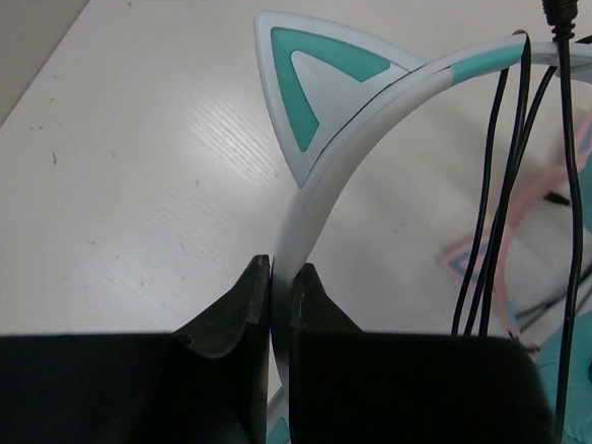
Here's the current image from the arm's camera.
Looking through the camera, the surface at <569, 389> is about 15.2 centimetres away.
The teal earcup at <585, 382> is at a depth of 15.0 centimetres.
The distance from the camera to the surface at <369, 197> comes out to 32.6 centimetres.
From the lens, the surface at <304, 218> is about 12.2 centimetres away.
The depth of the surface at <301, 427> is 2.9 centimetres.
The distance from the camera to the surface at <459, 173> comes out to 32.5 centimetres.
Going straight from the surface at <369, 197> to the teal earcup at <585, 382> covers 20.1 centimetres.
